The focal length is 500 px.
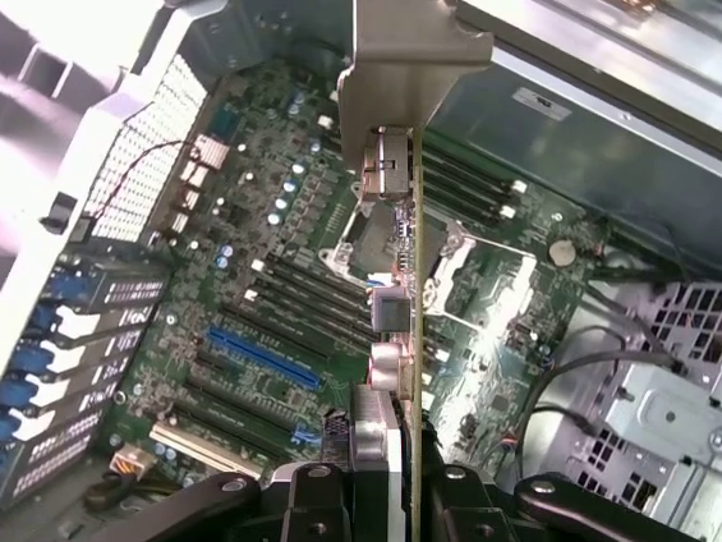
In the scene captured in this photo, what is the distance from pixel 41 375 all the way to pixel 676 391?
36.5 centimetres

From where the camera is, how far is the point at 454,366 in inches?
14.84

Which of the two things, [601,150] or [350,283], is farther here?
[350,283]

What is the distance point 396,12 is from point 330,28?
223 millimetres

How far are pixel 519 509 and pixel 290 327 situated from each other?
28.6 cm

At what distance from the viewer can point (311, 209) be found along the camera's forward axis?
14.67 inches

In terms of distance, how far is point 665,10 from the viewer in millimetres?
416

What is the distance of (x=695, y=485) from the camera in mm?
304

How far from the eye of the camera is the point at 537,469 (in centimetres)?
39.2

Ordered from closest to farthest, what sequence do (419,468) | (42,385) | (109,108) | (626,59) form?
(419,468)
(109,108)
(42,385)
(626,59)

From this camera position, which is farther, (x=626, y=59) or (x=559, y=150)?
(x=626, y=59)

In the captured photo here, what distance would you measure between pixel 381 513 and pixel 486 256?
29.0 centimetres

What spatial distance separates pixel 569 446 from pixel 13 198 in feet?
1.561

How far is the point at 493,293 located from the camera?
0.378 m

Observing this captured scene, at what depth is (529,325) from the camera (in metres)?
0.377

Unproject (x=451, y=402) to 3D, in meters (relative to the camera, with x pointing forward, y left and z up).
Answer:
(0.376, -0.068, -0.099)

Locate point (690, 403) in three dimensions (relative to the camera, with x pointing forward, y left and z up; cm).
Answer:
(30.4, -20.1, -8.1)

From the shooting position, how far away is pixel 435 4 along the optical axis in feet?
0.308

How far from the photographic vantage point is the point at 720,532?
11.98 inches

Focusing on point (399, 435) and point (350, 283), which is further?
point (350, 283)

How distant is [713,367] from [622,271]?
0.103 metres

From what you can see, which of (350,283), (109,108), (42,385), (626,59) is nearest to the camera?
(109,108)

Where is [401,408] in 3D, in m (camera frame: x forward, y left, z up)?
(0.129, -0.011, -0.035)
